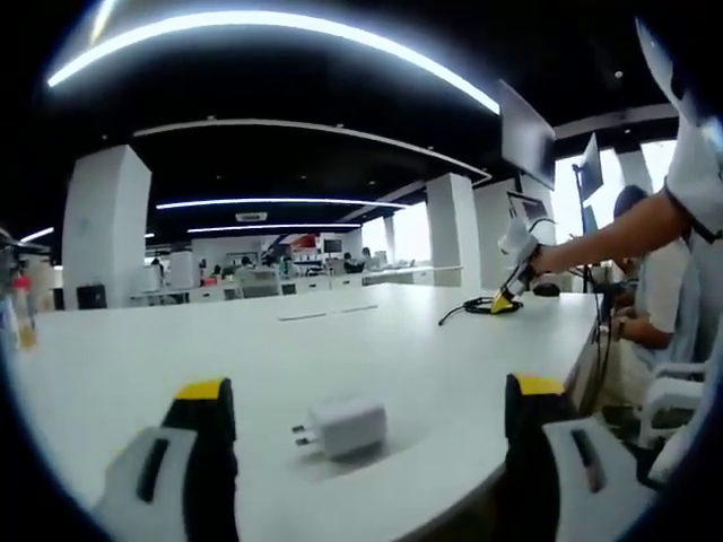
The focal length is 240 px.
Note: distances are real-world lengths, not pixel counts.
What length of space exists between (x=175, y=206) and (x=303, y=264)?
3700 mm

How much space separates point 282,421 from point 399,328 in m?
0.335

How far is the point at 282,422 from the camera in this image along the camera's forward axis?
16.8cm

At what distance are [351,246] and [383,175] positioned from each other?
2332 mm

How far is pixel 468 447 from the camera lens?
0.121m

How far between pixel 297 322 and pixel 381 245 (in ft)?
18.389

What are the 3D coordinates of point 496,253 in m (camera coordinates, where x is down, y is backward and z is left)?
(-0.350, -4.582, -2.781)

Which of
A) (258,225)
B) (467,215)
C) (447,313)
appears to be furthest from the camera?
(258,225)

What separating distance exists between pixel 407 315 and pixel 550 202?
4589mm

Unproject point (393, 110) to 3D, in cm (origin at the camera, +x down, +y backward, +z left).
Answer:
(-206.8, -256.9, -34.3)

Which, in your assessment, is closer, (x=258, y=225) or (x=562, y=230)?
(x=562, y=230)

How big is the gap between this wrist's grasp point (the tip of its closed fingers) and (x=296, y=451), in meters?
0.097

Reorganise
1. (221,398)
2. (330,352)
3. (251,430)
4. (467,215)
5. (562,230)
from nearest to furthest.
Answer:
(221,398) → (251,430) → (330,352) → (562,230) → (467,215)

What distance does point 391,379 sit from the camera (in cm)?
25.1

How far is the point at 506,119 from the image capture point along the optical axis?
0.636 m

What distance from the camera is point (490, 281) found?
4.708 metres

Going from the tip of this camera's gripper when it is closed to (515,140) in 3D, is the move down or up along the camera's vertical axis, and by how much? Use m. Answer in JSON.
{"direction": "up", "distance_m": 0.548}

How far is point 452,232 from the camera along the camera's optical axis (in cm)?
441.2

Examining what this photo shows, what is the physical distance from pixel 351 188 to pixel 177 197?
12.789 ft

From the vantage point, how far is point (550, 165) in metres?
0.863

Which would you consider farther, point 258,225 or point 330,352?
point 258,225

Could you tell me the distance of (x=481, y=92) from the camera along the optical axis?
1756mm

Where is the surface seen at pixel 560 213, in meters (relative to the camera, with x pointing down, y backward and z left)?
(-1.015, -3.171, -3.523)

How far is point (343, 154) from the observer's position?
3.651 metres

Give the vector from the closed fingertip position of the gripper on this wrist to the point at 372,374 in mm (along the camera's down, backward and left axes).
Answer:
(76, -145, -9)

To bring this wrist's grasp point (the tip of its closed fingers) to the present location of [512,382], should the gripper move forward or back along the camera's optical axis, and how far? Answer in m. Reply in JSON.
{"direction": "back", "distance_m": 0.039}

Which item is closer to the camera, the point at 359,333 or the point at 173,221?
the point at 359,333
